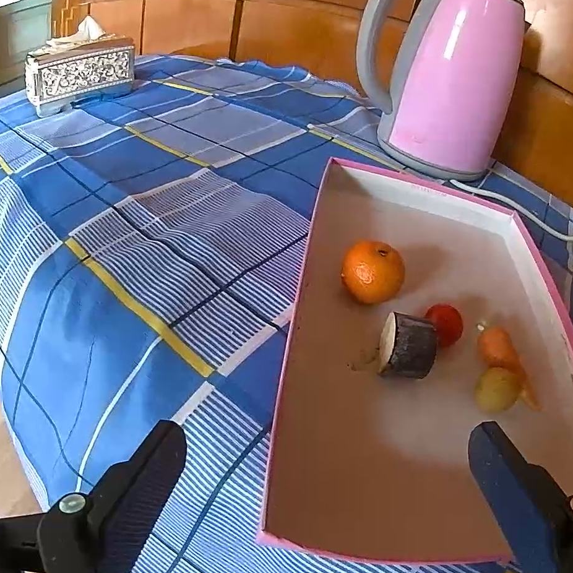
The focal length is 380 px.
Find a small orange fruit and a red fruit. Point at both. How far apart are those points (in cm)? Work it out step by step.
Small orange fruit: pixel (372, 274), depth ≈ 21.8 cm
Red fruit: pixel (444, 316), depth ≈ 21.6 cm
Offset in the image plane ≈ 4.9 cm
Depth offset = 21.8 − 21.6 = 0.2 cm
Straight-line distance = √(offset in the image plane² + depth offset²) = √(4.9² + 0.2²) = 4.9 cm
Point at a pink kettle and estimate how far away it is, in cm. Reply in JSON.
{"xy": [444, 106], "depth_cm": 34.8}
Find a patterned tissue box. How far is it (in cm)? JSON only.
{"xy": [62, 73], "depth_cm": 36.1}
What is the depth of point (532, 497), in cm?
7.1
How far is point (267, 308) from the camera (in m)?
0.223
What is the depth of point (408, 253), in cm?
28.6
